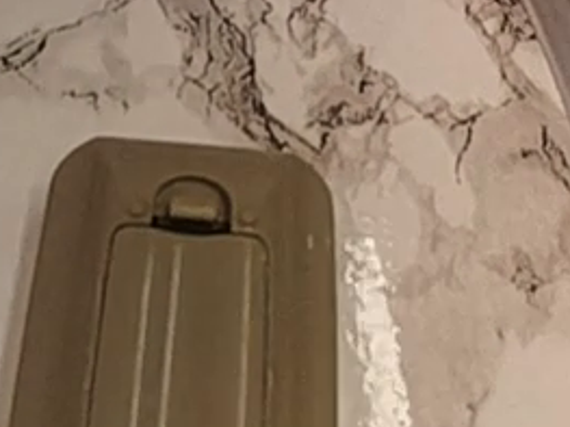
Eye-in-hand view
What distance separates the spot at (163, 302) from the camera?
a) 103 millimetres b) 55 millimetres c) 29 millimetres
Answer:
a
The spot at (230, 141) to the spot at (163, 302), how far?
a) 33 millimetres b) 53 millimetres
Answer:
b
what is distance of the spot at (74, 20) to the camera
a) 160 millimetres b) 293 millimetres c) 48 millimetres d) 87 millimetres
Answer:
a
